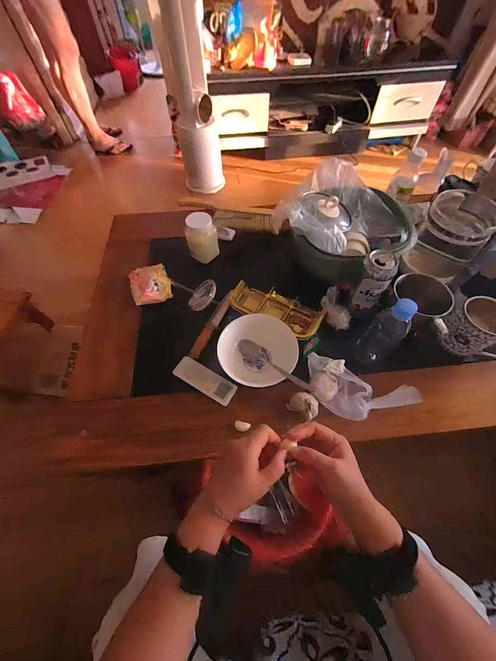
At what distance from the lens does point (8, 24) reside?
4.651 ft

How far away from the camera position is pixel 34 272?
156.3 centimetres

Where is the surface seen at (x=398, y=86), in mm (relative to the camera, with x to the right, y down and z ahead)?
(887, -1445, 1533)

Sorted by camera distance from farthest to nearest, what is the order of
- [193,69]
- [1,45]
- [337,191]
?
[1,45] → [193,69] → [337,191]

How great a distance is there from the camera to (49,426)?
116.1 cm

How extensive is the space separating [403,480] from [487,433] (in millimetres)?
272

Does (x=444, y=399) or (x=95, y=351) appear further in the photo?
(x=444, y=399)

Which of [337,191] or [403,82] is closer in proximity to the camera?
[337,191]

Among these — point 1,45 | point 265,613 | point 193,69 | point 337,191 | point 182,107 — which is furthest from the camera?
point 1,45

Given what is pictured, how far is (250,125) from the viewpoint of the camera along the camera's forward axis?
159.9cm

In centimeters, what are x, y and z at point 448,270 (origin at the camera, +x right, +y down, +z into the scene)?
(51.1, -15.3, 66.2)

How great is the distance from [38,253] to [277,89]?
1709 millimetres

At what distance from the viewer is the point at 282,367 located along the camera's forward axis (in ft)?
1.853

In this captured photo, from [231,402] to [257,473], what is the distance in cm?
22.3

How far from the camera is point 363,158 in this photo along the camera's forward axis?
179.1cm

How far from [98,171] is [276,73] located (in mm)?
1454

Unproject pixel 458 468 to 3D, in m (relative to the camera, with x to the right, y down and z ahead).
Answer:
(0.591, 0.387, 0.730)

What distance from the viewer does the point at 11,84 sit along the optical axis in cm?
146.1

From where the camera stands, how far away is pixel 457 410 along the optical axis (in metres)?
0.649

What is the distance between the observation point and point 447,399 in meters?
0.667

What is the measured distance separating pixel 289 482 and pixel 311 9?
2.425m

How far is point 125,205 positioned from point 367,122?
6.153 ft

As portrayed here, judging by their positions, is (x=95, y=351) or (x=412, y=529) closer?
(x=95, y=351)
